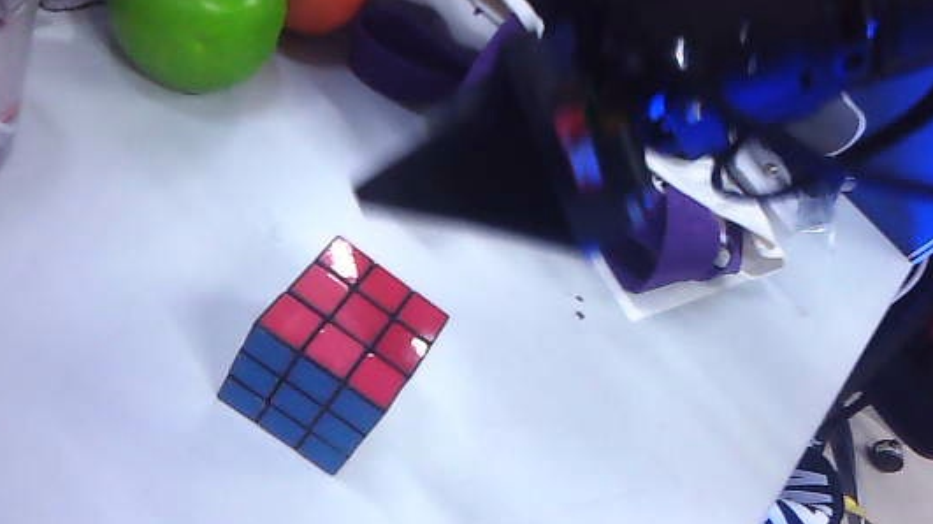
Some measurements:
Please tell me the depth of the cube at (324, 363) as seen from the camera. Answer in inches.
10.8 inches

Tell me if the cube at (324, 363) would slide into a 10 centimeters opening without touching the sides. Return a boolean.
True

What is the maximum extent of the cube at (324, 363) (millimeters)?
80 millimeters

